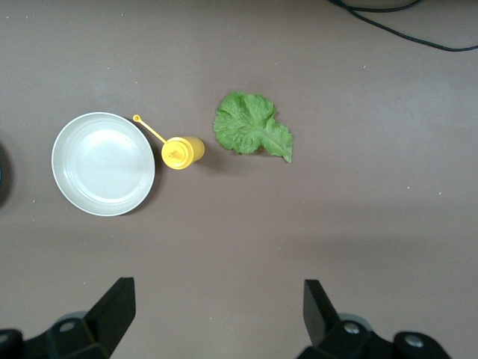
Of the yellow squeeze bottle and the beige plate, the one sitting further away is the beige plate.
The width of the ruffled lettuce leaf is 6 inches.
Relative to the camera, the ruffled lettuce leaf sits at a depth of 22 inches.
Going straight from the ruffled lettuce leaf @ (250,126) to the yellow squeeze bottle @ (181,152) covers 7 inches.
